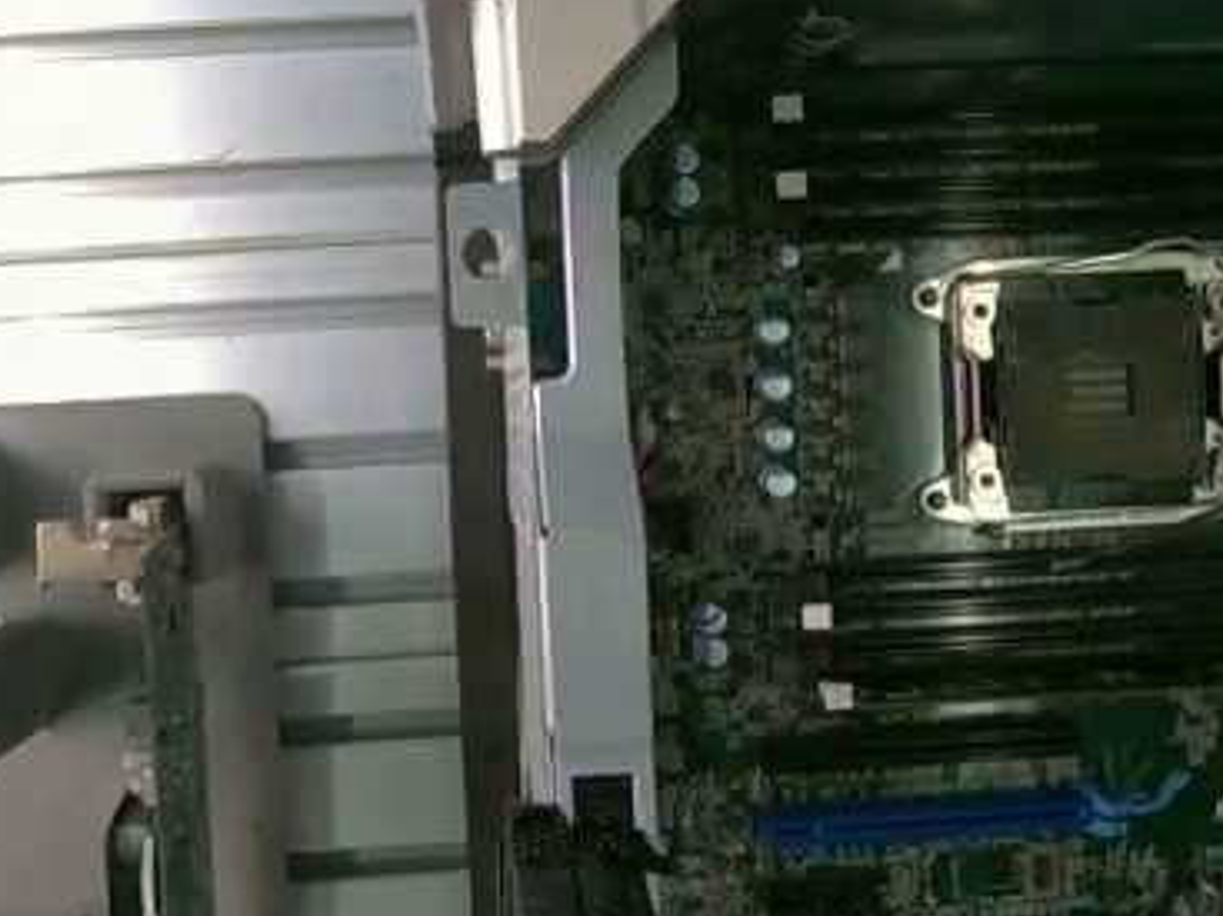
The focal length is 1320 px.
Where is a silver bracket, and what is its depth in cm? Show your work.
Position in the image: (488, 274)
Edges: (481, 185), (488, 329)
Span in the image = sqrt((488 - 481)**2 + (329 - 185)**2) = 144 px
Actual span ~ 2.4 cm
Distance = focal length * actual span / span in the image = 1320 * 2.4 / 144 = 22.0 cm
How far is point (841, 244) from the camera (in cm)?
35.9
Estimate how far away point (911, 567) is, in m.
0.362
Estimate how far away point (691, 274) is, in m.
0.358
